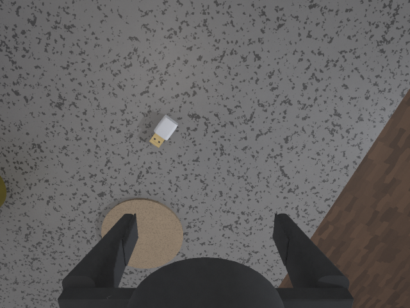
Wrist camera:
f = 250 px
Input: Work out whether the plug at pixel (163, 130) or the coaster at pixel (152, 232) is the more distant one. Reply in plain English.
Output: Of the plug at pixel (163, 130) and the coaster at pixel (152, 232), the more remote from the camera is the coaster.
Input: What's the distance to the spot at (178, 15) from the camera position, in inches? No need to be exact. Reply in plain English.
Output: Seen from the camera, the spot at (178, 15) lies at a depth of 9 inches.
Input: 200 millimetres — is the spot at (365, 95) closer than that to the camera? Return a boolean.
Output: false
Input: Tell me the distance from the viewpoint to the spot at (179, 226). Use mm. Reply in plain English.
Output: Seen from the camera, the spot at (179, 226) lies at a depth of 293 millimetres.
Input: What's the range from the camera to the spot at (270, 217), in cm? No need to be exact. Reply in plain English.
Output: Measured from the camera, the spot at (270, 217) is 29 centimetres away.
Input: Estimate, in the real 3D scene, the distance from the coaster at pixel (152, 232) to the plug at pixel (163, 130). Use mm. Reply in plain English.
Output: The estimated distance from the plug at pixel (163, 130) to the coaster at pixel (152, 232) is 124 millimetres.
